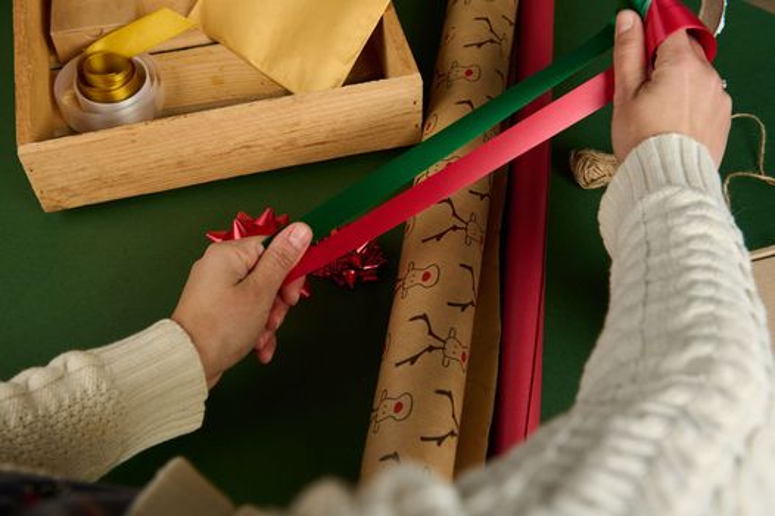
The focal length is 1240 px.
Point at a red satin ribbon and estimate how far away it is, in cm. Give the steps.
Position in the image: (463, 171)
Edge pixels: (286, 280), (610, 83)
Span in the image = √((610 − 286)² + (280 − 83)²) = 379 px
Physical span ≈ 33.1 cm
Depth = focal length × physical span / span in the image = 1240 × 33.1 / 379 = 108.3 cm
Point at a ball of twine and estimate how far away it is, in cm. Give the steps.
Position in the image: (593, 167)
Edge pixels: (570, 162), (615, 173)
Span in the image = √((615 − 570)² + (173 − 162)²) = 46 px
Physical span ≈ 4.3 cm
Depth = focal length × physical span / span in the image = 1240 × 4.3 / 46 = 115.9 cm
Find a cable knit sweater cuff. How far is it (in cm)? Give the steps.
Position in the image: (156, 385)
Edge pixels: (153, 325), (159, 441)
Span in the image = √((159 − 153)² + (441 − 325)²) = 116 px
Physical span ≈ 9.5 cm
Depth = focal length × physical span / span in the image = 1240 × 9.5 / 116 = 101.6 cm
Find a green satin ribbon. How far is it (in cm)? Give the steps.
Position in the image: (448, 139)
Edge pixels: (313, 227), (643, 0)
Span in the image = √((643 − 313)² + (227 − 0)²) = 401 px
Physical span ≈ 35.5 cm
Depth = focal length × physical span / span in the image = 1240 × 35.5 / 401 = 109.8 cm
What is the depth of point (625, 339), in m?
0.862
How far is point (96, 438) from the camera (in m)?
0.983
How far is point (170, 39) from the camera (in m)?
1.266
